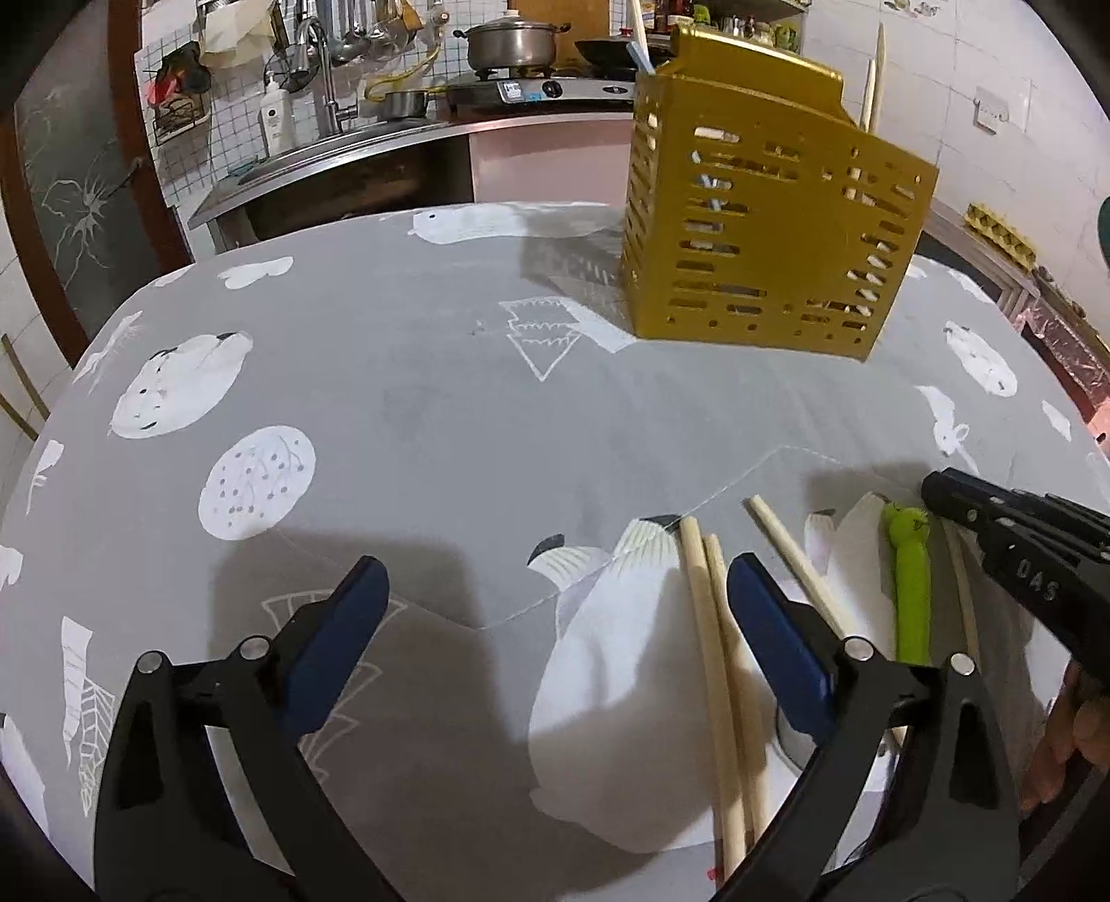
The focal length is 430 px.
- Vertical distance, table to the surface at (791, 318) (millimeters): 18
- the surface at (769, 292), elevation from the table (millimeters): 31
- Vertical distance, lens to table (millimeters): 128
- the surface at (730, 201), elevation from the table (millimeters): 74
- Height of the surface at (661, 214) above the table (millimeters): 63
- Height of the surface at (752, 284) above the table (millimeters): 34
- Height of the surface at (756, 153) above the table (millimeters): 98
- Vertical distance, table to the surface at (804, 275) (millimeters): 44
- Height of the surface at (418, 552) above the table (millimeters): 0
